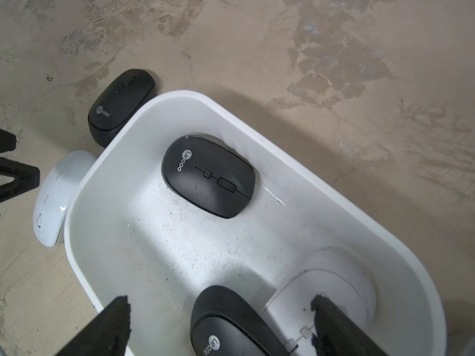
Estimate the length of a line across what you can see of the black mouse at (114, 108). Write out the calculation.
Actual span: about 9.5 cm
Opposite edges: (91, 133), (148, 73)
Span in the image = sqrt((148 - 91)^2 + (133 - 73)^2) = 83 px
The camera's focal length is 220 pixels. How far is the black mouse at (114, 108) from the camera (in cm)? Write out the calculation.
Depth = focal length * actual span / span in the image = 220 * 9.5 / 83 = 25.2 cm
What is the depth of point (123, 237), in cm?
23.2
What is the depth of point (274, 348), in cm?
15.3
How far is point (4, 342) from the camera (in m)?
0.256
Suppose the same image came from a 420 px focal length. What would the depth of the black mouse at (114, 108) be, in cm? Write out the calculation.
Depth = focal length * actual span / span in the image = 420 * 9.5 / 83 = 48.1 cm
